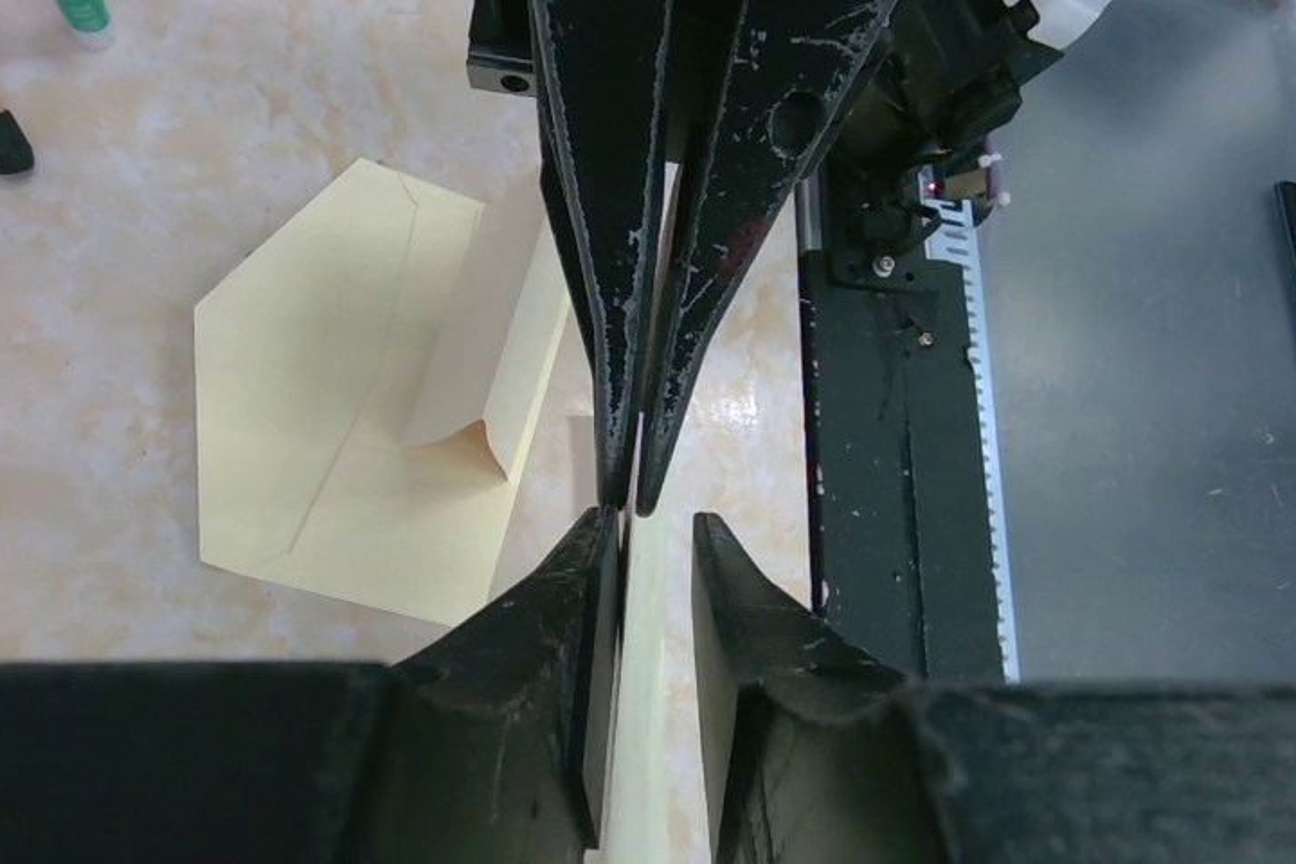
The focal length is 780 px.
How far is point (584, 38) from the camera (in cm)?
10.6
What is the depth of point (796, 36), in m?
0.105
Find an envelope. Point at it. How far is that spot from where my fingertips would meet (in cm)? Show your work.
Where the fingertips would meet: at (649, 533), depth ≈ 14.9 cm
Envelope: at (380, 328), depth ≈ 39.4 cm
Ahead = object depth − fingertip depth = 39.4 − 14.9 = 24.5 cm
Right of the fingertips ≈ -13.6 cm
Down from the fingertips ≈ -7.2 cm
Distance = √(ahead² + right² + down²) = √(24.5² + (-13.6)² + (-7.2)²) = 28.9 cm
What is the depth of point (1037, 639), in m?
0.468
